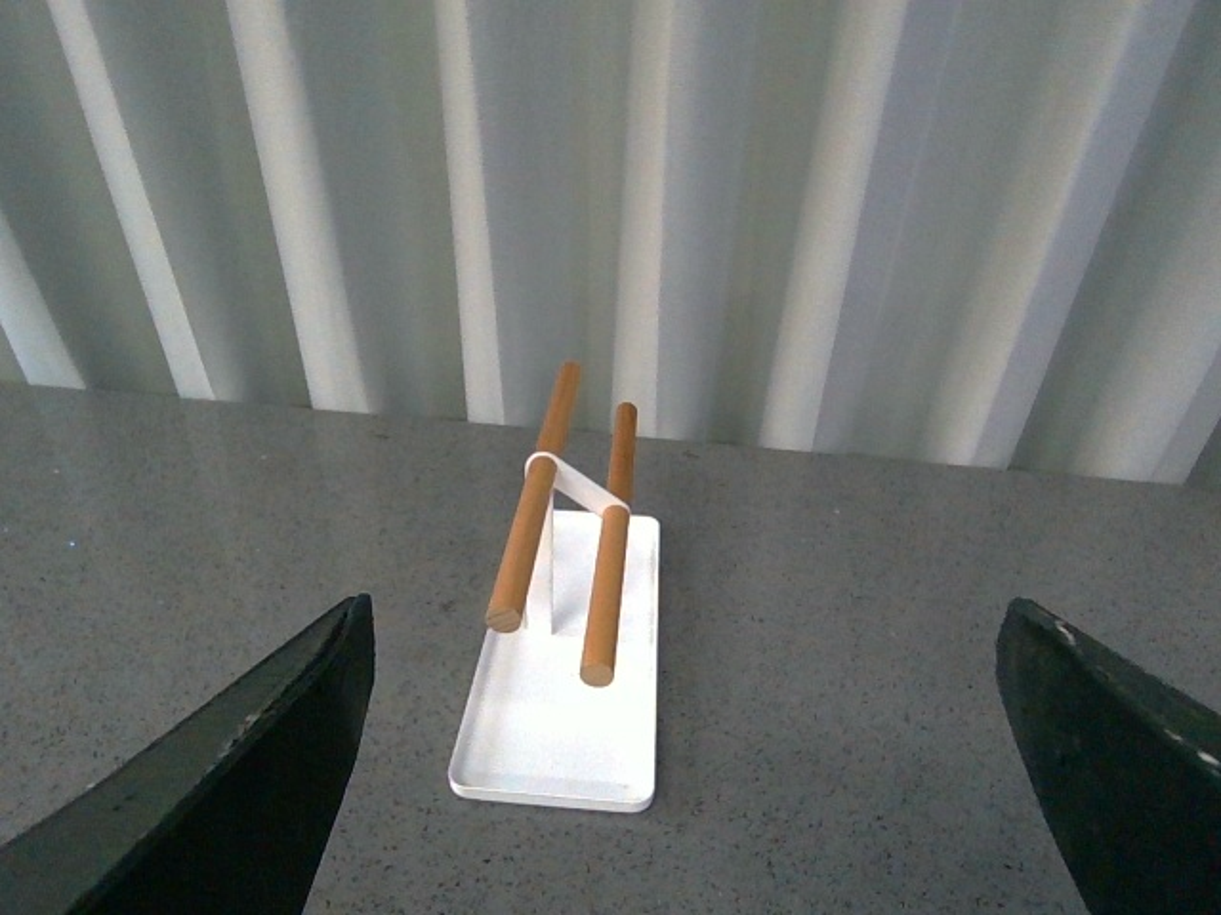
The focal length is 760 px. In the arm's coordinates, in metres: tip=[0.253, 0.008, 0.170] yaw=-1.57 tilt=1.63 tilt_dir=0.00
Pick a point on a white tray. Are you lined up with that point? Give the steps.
White tray: pixel (544, 738)
Going straight down, the gripper lands: below the picture
Error right in the picture ~ -0.036 m
Error up in the picture ~ 0.228 m
Picture right, in the arm's axes = (cos(yaw), sin(yaw)) = (cos(-1.57), sin(-1.57)) = (0.001, -1.000)
Picture up, in the arm's axes = (-sin(yaw), cos(yaw)) = (1.000, 0.001)
Move = error right * picture right + error up * picture up = -0.036 * (0.001, -1.000) + 0.228 * (1.000, 0.001) = (0.228, 0.036) m
Goal = tip + move = (0.253, 0.008) + (0.228, 0.036) = (0.481, 0.044) m
Length of the move = sqrt(0.228**2 + 0.036**2) = 0.231 m
Lined up (within 0.02 m)? 0.231 >= 0.02, so no
